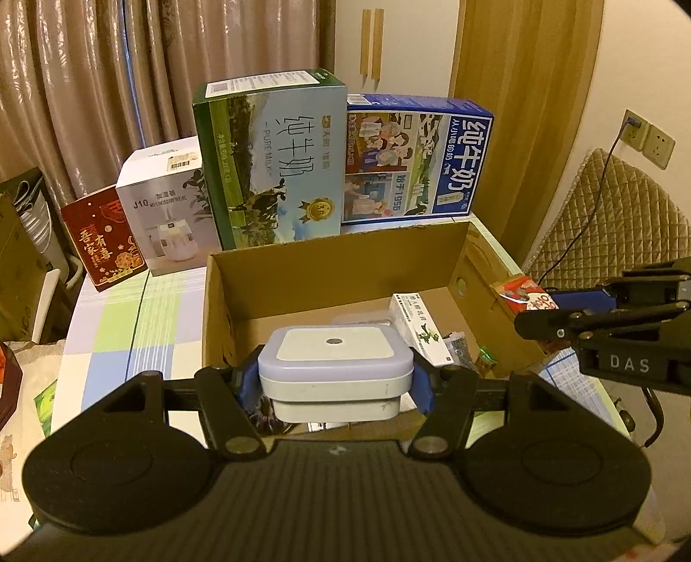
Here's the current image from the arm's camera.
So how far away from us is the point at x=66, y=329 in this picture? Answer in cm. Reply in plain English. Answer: In this image, the depth of the point at x=66, y=329 is roughly 100.0 cm.
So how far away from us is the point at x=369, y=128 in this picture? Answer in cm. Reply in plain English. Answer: In this image, the depth of the point at x=369, y=128 is roughly 45.9 cm.
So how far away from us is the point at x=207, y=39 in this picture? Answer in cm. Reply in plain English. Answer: In this image, the depth of the point at x=207, y=39 is roughly 89.6 cm.
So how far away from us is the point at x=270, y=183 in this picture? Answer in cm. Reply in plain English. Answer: In this image, the depth of the point at x=270, y=183 is roughly 43.5 cm.
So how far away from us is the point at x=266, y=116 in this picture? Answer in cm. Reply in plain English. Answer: In this image, the depth of the point at x=266, y=116 is roughly 36.3 cm.
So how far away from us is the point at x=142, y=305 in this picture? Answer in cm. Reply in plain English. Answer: In this image, the depth of the point at x=142, y=305 is roughly 43.8 cm.
